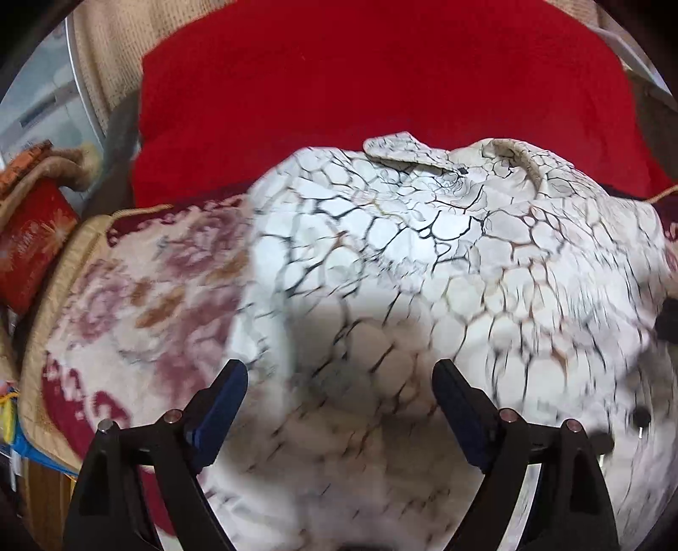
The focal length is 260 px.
Query: Which is closer to where the photo was taken from, the spot at pixel (320, 90) or the spot at pixel (391, 425)?
[A] the spot at pixel (320, 90)
[B] the spot at pixel (391, 425)
Result: [B] the spot at pixel (391, 425)
Query: how far away is the spot at pixel (290, 91) from the camera in this shot
[A] 1.16 metres
[B] 0.37 metres
[C] 0.66 metres
[D] 0.21 metres
Result: [B] 0.37 metres
Query: Can you tell me whether the spot at pixel (225, 256) or the spot at pixel (167, 401) is closer to the camera?
[A] the spot at pixel (167, 401)
[B] the spot at pixel (225, 256)
Result: [A] the spot at pixel (167, 401)
